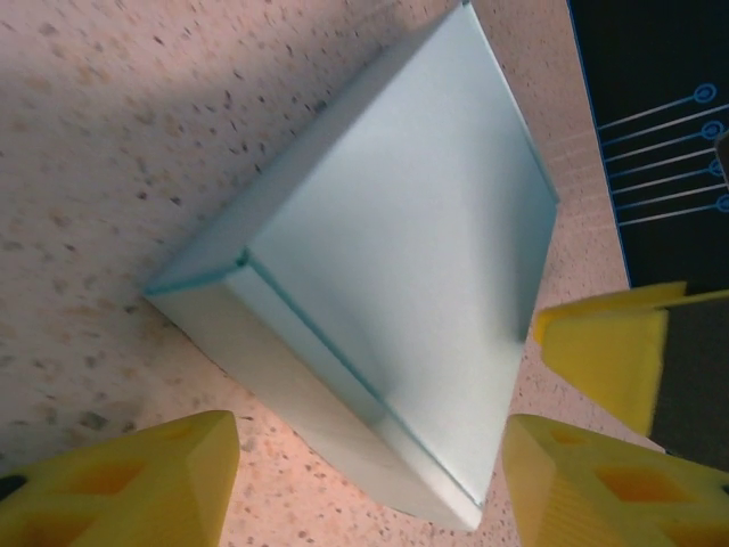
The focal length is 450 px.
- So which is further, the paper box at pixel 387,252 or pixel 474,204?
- Pixel 474,204
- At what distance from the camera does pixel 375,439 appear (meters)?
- 0.103 meters
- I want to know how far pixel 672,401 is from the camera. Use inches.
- 4.6 inches
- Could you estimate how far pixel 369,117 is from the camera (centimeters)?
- 11.4 centimeters
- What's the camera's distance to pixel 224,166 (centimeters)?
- 12.7 centimeters
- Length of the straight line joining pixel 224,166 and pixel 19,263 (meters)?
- 0.056 meters
